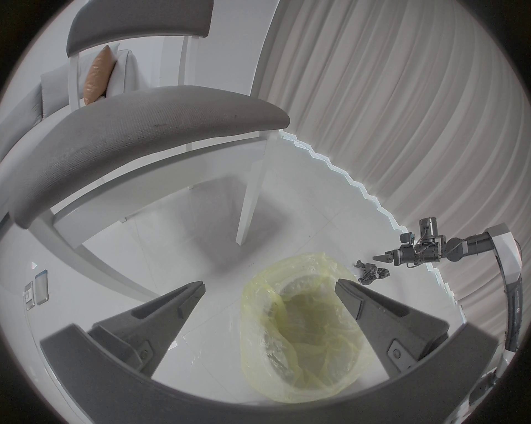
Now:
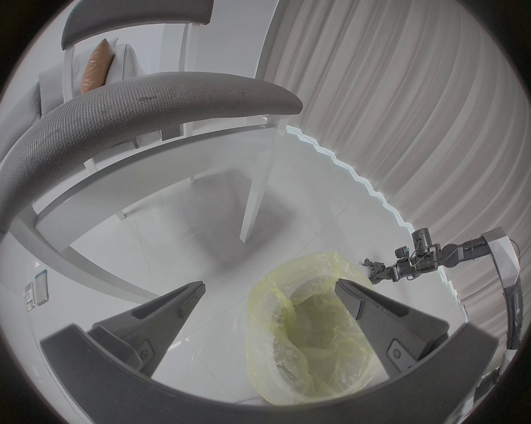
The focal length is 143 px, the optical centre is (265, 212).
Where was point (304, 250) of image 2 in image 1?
[298, 252]
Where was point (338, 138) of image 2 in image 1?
[332, 143]
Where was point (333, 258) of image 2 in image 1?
[321, 258]
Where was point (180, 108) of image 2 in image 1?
[185, 132]
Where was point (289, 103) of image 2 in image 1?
[277, 119]
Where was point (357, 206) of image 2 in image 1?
[351, 209]
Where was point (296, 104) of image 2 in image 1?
[284, 120]
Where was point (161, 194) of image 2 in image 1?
[161, 198]
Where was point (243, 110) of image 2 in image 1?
[236, 130]
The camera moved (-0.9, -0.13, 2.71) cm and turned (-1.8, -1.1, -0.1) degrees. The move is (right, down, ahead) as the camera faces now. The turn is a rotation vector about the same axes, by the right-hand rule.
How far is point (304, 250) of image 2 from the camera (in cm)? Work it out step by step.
Same point in image 1: (298, 252)
Lens distortion: small
Without the rotation = (298, 252) rotated by (1.8, 1.1, 0.1) degrees = (301, 247)
Shift in x = 301 − 304 = -3 px, too small to triangulate
Estimated depth ≈ 54.0 cm
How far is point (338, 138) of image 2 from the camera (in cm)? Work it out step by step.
Same point in image 1: (332, 143)
Lens distortion: too large to triangulate
Estimated depth ≈ 114.7 cm
